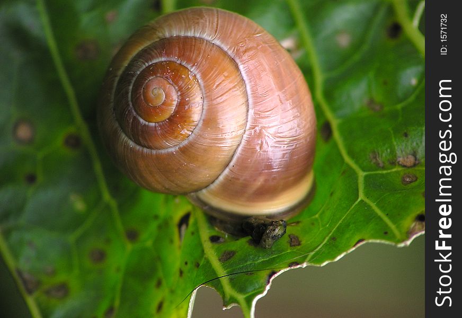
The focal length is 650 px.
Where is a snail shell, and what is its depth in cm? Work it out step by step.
Position in the image: (211, 114)
Endpoints: (119, 52), (311, 184)
Size in pixels = sqrt((311 - 119)**2 + (184 - 52)**2) = 233 px
Real size ~ 2.0 cm
Depth = focal length * real size / size in pixels = 650 * 2.0 / 233 = 5.6 cm
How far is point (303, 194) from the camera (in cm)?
6.2
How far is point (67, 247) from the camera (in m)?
0.065
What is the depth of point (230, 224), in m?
0.062
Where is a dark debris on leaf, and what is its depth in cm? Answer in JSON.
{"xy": [264, 230], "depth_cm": 5.8}
